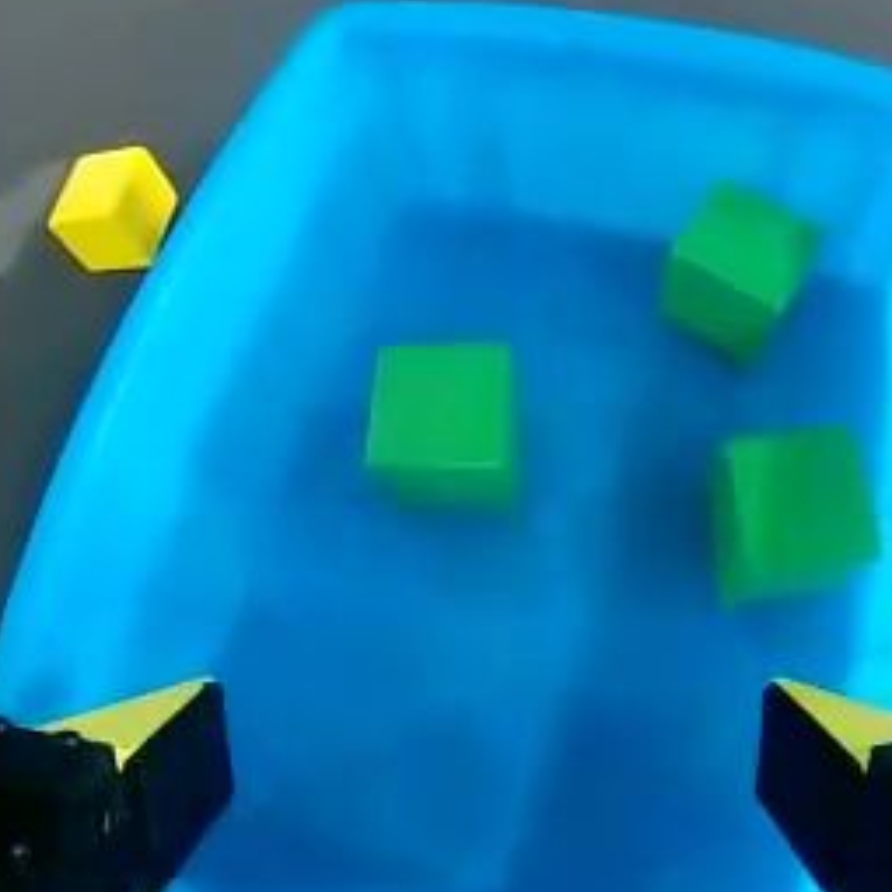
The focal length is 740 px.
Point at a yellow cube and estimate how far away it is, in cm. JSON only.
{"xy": [113, 211], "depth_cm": 20.2}
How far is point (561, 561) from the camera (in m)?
0.171
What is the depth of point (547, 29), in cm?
14.9
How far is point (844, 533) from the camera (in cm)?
13.5
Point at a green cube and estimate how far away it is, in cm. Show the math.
Location: (439, 439)
Edge pixels: (369, 425), (515, 425)
Span in pixels = 515 - 369 = 146 px
Physical span: about 3.1 cm
Distance from the camera = focal length * physical span / span in pixels = 740 * 3.1 / 146 = 15.7 cm
